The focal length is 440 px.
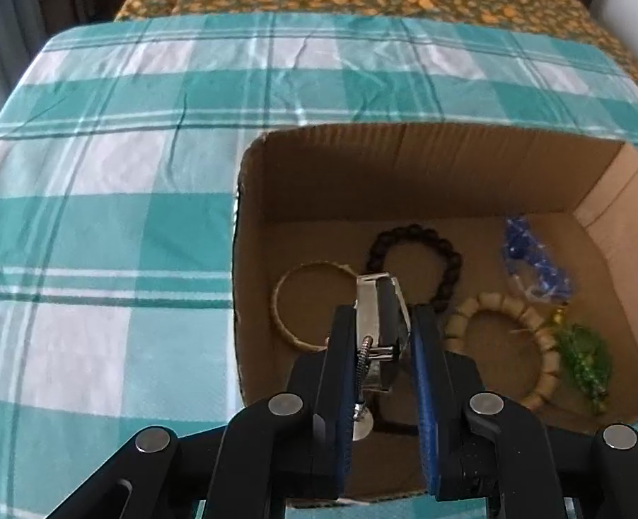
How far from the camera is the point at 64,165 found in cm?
34.3

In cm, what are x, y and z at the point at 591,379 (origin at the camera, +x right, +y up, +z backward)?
(17.8, -8.6, -24.4)

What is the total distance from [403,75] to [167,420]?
1.338ft

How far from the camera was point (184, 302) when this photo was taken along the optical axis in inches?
11.22

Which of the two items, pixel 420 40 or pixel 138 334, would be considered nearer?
pixel 138 334

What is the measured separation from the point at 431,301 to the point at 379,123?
4.83 inches

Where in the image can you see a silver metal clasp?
(375, 306)

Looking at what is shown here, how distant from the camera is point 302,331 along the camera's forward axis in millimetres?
275

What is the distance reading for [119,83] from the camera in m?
0.412

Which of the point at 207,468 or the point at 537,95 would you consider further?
the point at 537,95

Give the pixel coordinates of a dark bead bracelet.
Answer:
(421, 246)

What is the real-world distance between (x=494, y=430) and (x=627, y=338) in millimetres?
295

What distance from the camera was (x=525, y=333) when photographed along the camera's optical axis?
278 millimetres

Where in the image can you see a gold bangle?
[286,306]

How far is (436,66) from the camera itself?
46.7cm

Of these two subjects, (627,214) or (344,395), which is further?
(627,214)

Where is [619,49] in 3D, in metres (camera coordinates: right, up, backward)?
(1.087, 0.751, -1.184)

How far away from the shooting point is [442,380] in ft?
0.287

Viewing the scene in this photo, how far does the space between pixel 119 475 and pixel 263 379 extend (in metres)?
0.152

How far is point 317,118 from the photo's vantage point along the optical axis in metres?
0.394

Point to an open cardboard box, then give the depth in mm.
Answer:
(421,157), 274 mm
